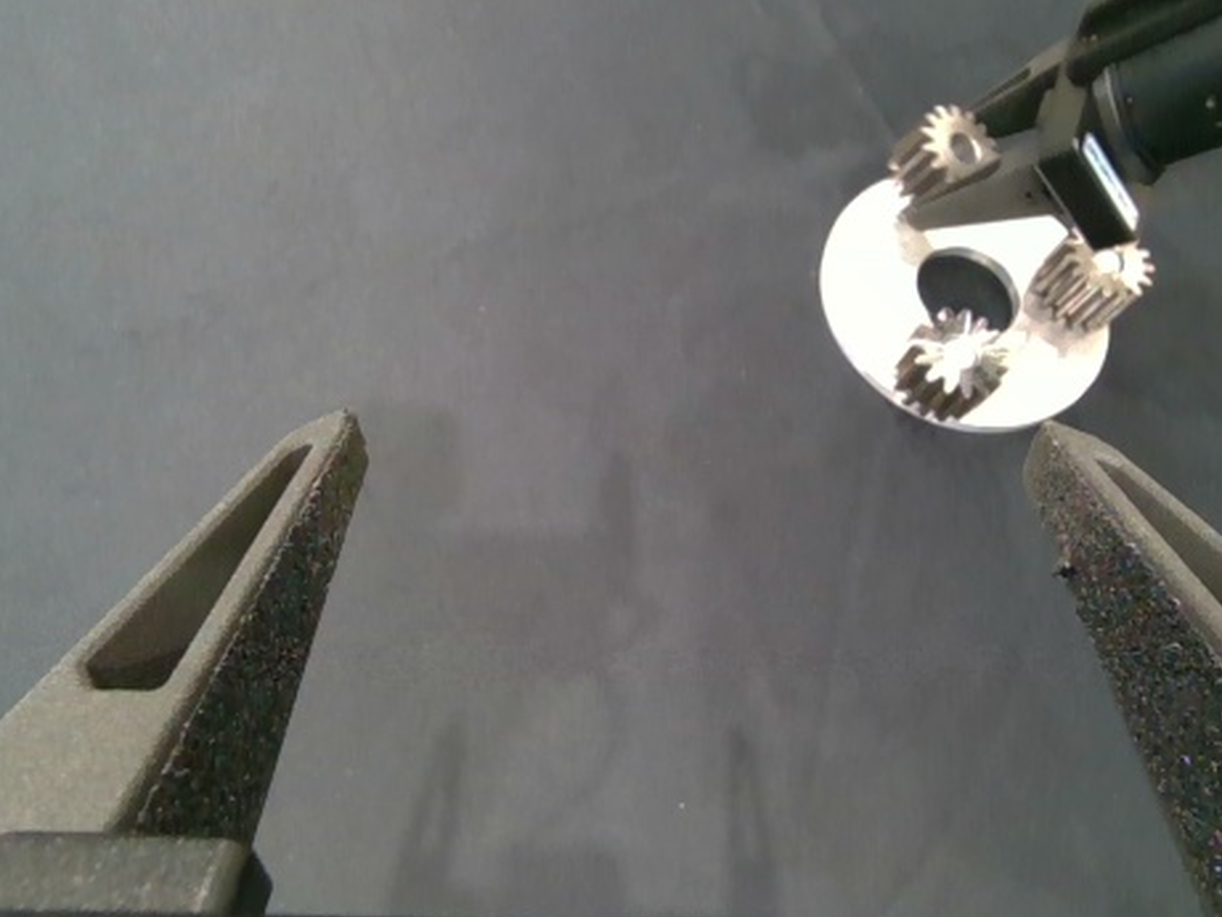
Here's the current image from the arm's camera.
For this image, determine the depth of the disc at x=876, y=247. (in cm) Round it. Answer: Around 40 cm
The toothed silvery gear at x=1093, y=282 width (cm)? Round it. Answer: Around 4 cm
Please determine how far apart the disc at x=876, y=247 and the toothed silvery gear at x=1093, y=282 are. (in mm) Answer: Around 94 mm
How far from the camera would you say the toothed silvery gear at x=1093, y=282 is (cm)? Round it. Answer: Around 35 cm
